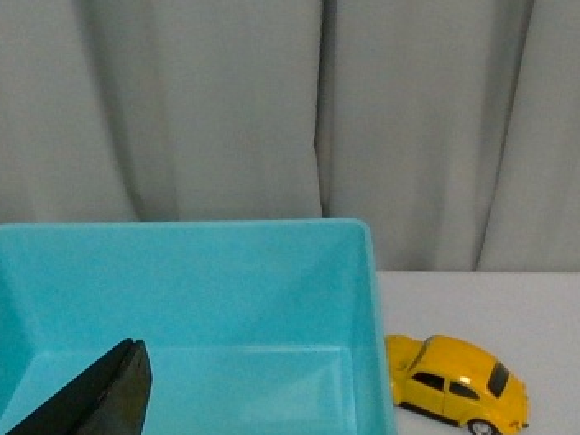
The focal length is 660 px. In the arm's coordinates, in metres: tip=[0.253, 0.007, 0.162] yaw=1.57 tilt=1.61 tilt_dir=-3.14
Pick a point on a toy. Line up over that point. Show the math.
Toy: pixel (459, 384)
Spot straight below the gripper: below the image
Offset right in the image ~ 0.064 m
Offset up in the image ~ 0.213 m
Image right, in the arm's axes = (cos(yaw), sin(yaw)) = (cos(1.57), sin(1.57)) = (0.001, 1.000)
Image up, in the arm's axes = (-sin(yaw), cos(yaw)) = (-1.000, 0.001)
Move = offset right * image right + offset up * image up = 0.064 * (0.001, 1.000) + 0.213 * (-1.000, 0.001) = (-0.213, 0.064) m
Target = tip + move = (0.253, 0.007) + (-0.213, 0.064) = (0.040, 0.071) m
Distance to move = sqrt((-0.213)**2 + 0.064**2) = 0.222 m
Lined up to begin with (within 0.02 m)? 0.222 >= 0.02, so no
